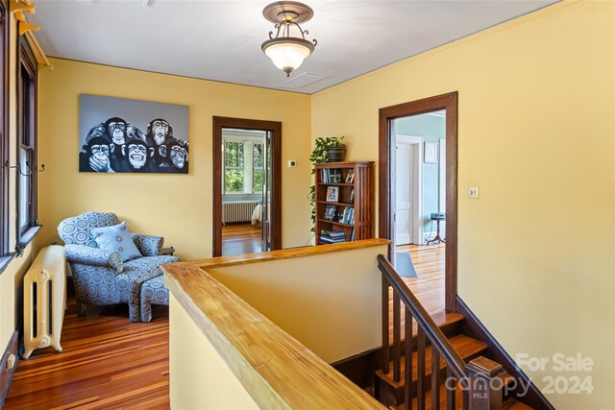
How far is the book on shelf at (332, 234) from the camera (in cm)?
498.0
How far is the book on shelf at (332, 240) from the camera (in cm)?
494.3
